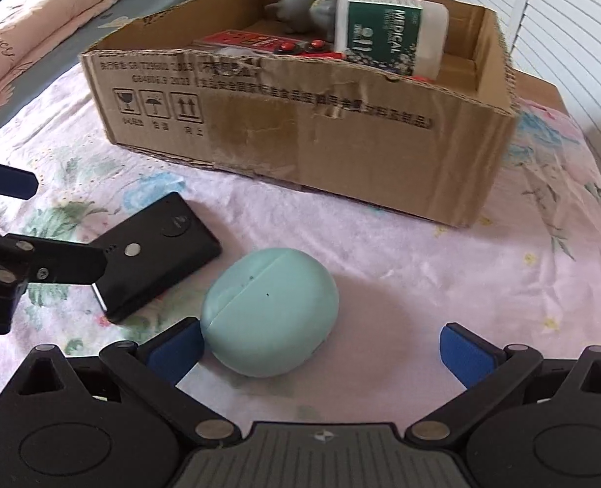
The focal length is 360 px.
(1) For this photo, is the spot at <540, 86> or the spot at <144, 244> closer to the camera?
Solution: The spot at <144, 244>.
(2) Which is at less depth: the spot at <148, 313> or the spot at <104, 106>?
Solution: The spot at <148, 313>.
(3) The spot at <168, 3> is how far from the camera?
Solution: 769 mm.
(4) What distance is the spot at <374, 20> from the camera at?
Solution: 228 mm.
